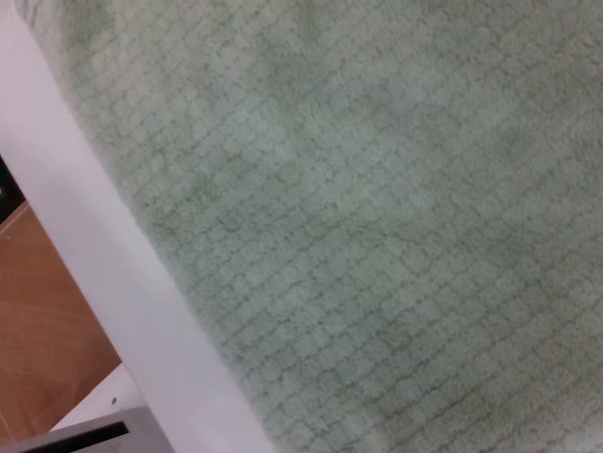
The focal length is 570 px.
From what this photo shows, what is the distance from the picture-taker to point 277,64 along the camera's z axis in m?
0.247

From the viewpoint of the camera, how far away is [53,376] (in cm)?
132.1

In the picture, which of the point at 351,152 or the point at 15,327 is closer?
the point at 351,152

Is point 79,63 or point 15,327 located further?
point 15,327

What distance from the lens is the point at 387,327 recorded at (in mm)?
226

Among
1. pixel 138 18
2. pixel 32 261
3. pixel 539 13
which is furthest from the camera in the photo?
pixel 32 261

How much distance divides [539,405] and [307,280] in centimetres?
9.8

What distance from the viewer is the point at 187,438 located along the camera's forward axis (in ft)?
0.837

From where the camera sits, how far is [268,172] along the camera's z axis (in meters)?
0.243

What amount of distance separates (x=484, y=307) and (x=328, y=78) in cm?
11.2

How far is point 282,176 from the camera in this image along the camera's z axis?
0.793 ft

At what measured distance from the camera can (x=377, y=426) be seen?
223 millimetres

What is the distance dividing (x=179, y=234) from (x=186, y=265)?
14mm

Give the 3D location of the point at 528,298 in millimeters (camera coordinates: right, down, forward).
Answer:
(82, 26, 214)

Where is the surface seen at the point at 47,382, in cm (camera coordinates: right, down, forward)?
(-59.8, 35.6, 132.4)

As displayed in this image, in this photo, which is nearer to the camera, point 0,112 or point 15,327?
point 0,112

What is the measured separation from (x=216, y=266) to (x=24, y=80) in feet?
0.503

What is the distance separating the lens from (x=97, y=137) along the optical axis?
0.878 feet

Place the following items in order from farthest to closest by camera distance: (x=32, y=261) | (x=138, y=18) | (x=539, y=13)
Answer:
(x=32, y=261)
(x=138, y=18)
(x=539, y=13)

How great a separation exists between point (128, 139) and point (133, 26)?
2.08 inches

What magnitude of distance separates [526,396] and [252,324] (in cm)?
11.0

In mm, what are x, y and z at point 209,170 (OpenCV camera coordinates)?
(-43, -25, 250)

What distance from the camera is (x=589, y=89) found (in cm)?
21.6
